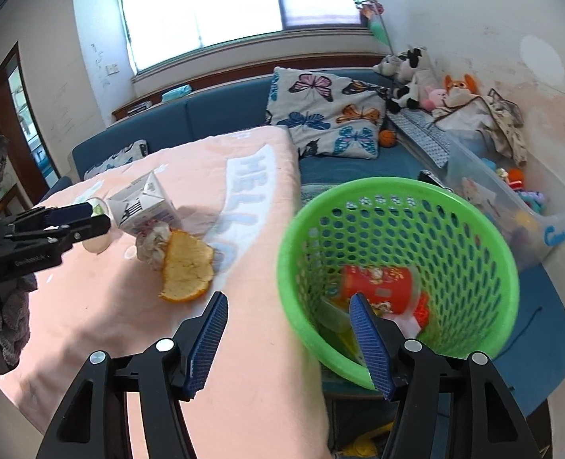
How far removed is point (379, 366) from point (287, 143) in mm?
476

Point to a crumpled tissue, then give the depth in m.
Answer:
[153, 240], 0.241 m

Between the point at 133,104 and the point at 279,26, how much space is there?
50.35 inches

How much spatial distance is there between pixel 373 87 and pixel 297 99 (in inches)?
15.76

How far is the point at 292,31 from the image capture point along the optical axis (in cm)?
143.5

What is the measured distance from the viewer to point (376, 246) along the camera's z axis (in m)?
0.37

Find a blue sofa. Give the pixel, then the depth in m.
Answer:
(215,113), 1.195 m

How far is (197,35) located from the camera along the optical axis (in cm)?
146.6

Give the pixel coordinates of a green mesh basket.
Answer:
(481, 256)

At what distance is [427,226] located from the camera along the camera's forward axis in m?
0.31

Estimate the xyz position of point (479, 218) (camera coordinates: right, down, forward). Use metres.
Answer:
(0.247, -0.016, 0.235)

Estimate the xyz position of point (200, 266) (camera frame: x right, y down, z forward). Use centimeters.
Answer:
(-9.1, 4.0, 25.8)

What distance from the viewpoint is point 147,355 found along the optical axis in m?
0.07

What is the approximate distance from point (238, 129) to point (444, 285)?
1.22 metres

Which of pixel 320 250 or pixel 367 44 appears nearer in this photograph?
pixel 320 250

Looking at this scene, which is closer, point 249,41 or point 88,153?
point 88,153

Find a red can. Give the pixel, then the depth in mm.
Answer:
(378, 286), 325 mm

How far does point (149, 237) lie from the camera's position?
0.797 feet

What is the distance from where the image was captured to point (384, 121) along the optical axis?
43.05 inches

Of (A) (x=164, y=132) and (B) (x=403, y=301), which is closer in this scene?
(B) (x=403, y=301)

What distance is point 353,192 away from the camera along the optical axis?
0.31 m
